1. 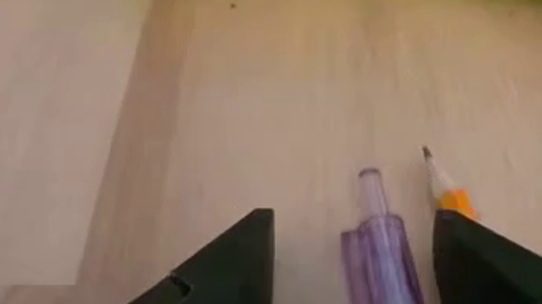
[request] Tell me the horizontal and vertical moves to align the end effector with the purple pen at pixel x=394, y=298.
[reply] 0.6 cm to the right / 1.2 cm down
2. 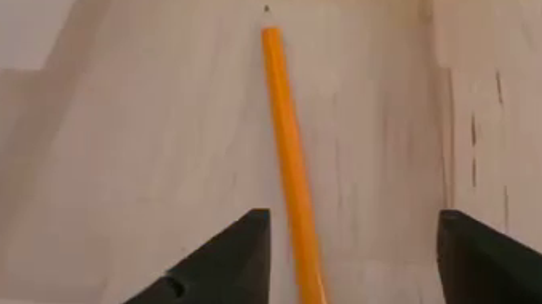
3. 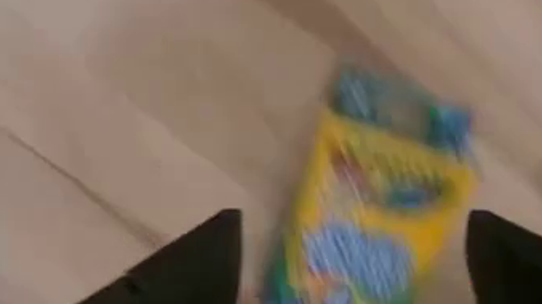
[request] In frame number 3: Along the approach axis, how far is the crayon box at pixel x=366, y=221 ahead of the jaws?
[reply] About 11.6 cm
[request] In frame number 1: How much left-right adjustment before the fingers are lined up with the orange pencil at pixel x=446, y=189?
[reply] 2.1 cm to the right
